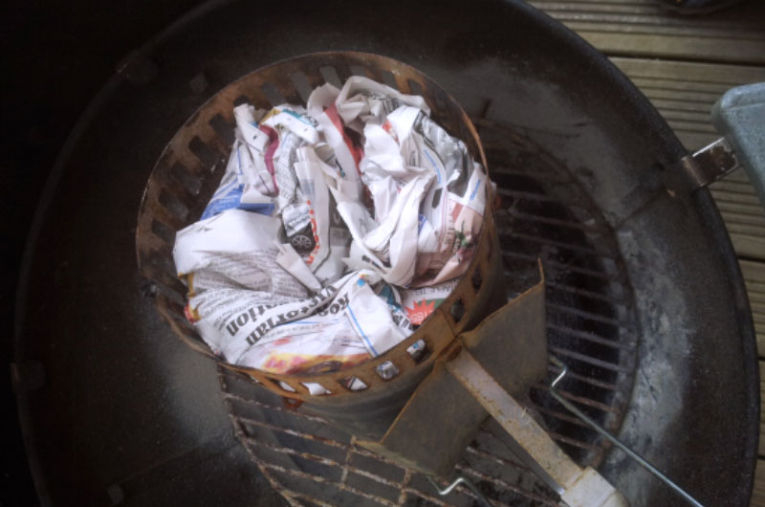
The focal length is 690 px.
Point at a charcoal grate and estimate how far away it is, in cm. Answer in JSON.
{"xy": [572, 338], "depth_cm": 67.5}
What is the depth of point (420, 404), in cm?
48.1
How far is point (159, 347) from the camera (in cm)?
70.3
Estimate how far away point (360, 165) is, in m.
0.60
